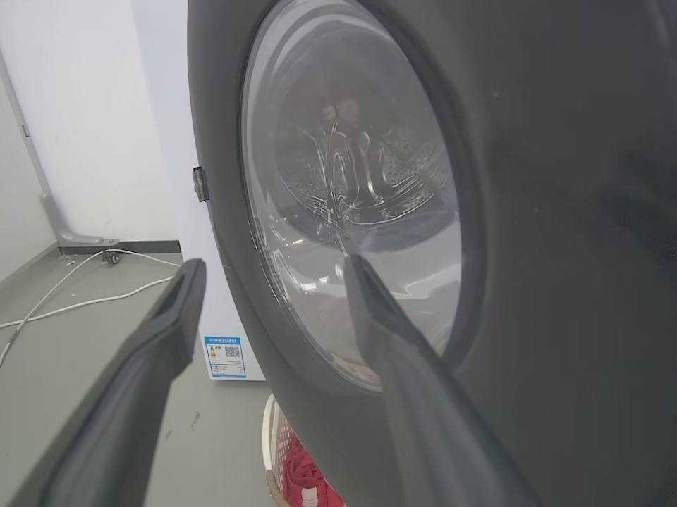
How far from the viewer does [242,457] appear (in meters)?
0.577

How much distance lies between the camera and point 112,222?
1.103m

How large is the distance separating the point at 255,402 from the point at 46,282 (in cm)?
87.9

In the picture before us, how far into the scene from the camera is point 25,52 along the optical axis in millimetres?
817

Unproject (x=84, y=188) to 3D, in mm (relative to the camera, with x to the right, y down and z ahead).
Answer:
(-845, -218, 1034)

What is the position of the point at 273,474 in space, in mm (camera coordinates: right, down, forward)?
(-78, 267, 412)

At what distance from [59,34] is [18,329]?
82.0cm

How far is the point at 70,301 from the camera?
36.36 inches

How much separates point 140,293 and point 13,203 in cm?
48.2

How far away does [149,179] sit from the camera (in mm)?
1033

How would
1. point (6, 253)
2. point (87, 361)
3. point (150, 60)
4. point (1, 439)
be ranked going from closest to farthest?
point (150, 60), point (1, 439), point (87, 361), point (6, 253)

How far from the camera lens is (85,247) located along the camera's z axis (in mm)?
1112

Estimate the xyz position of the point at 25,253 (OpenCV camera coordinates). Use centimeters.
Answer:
(-99.5, 0.1, 95.5)

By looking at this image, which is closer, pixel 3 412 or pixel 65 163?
pixel 3 412

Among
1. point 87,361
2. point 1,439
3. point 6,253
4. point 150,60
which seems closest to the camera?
point 150,60

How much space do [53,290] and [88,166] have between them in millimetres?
413

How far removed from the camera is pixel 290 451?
53.4 centimetres

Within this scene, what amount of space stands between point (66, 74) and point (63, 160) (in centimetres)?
27.3

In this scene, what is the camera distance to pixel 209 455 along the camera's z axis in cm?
57.5

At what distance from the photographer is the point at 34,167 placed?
971mm

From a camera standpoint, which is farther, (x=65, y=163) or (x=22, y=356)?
(x=65, y=163)

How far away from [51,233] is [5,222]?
18.9 centimetres

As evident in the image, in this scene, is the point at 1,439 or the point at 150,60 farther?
the point at 1,439
